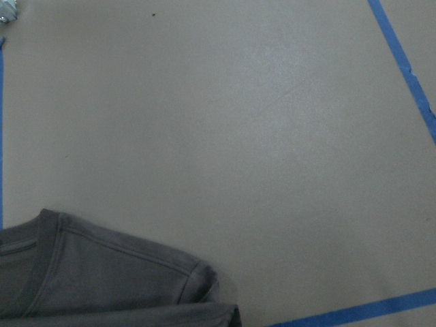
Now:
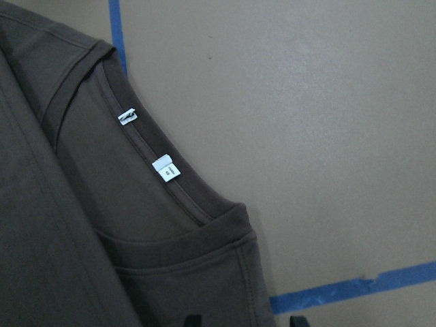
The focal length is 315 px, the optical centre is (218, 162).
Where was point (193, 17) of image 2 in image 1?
[58, 115]
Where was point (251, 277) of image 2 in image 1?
out of view
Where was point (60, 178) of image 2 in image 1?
out of view
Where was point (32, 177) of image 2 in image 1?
out of view
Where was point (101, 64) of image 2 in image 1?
out of view
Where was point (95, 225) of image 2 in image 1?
out of view
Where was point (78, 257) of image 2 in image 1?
out of view
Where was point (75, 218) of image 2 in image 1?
out of view
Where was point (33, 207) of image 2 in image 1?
out of view
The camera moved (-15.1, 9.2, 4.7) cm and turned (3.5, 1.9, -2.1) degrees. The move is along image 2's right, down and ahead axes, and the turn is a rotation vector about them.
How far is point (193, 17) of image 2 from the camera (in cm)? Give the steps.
Match in image 1: (58, 115)
Lens distortion: small
Corrected for the turn = (58, 115) rotated by (-3.5, -1.9, 2.1) degrees = (47, 128)
Parallax in x = 47 − 193 = -146 px
Pixels from centre = 47 − 218 = -171 px
Depth = (focal length × move right − pixels from centre × move ahead) / parallax = (315 × (-15.1) − (-171) × 4.7) / (-146) = (-4756.5 − (-803.7)) / (-146) = -3952.8 / (-146) = 27.1 cm
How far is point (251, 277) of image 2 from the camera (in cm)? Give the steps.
Match in image 1: out of view, so can't triangulate
Estimated depth ≈ 19.1 cm
